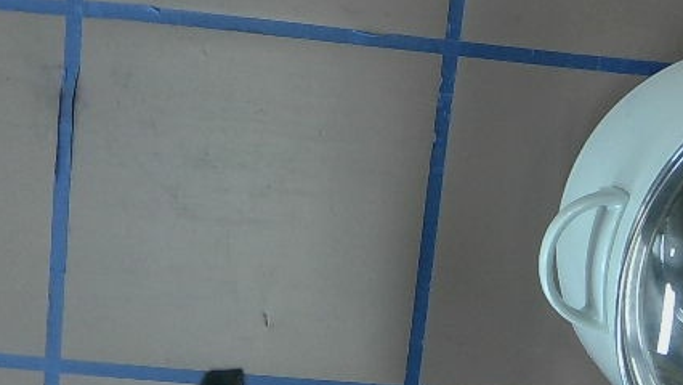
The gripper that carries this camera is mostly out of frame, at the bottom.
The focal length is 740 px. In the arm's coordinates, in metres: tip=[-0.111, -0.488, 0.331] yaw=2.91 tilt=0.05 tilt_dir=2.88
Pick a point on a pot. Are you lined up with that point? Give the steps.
Pot: at (598, 196)
Where the gripper would land: (403, 149)
Error right in the image ≈ 0.097 m
Error up in the image ≈ -0.009 m
Image right, in the arm's axes = (cos(yaw), sin(yaw)) = (cos(2.91), sin(2.91)) = (-0.973, 0.230)
Image up, in the arm's axes = (-sin(yaw), cos(yaw)) = (-0.230, -0.973)
Move = error right × image right + error up × image up = 0.097 × (-0.973, 0.230) + (-0.009) × (-0.230, -0.973) = (-0.092, 0.031) m
Target = tip + move = (-0.111, -0.488) + (-0.092, 0.031) = (-0.203, -0.457) m
Length of the move = √((-0.092)² + 0.031²) = 0.097 m
Lined up (within 0.02 m)? 0.097 ≥ 0.02, so no
